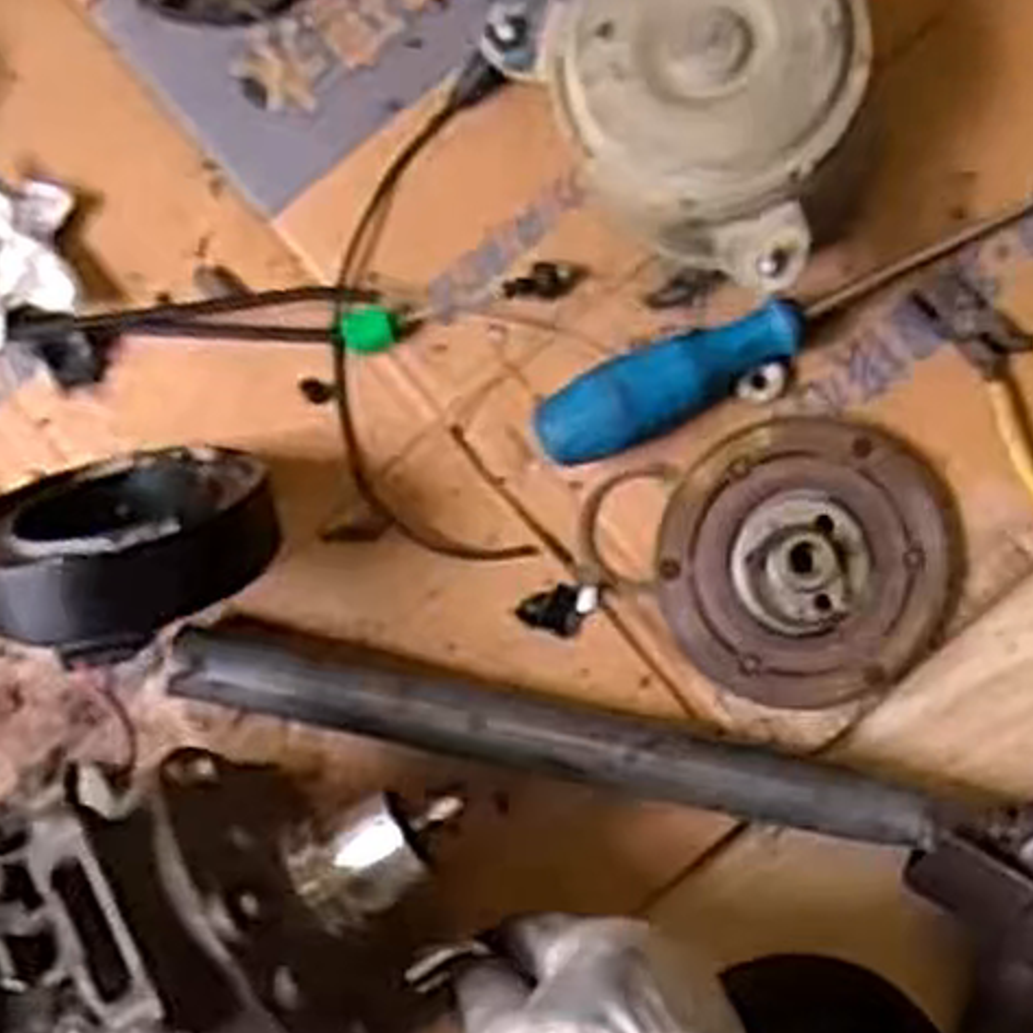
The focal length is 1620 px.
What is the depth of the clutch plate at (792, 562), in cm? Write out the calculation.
Opposite edges: (653, 562), (966, 562)
Physical span ~ 10.9 cm
Span in the image = 966 - 653 = 313 px
Distance from the camera = focal length * physical span / span in the image = 1620 * 10.9 / 313 = 56.4 cm
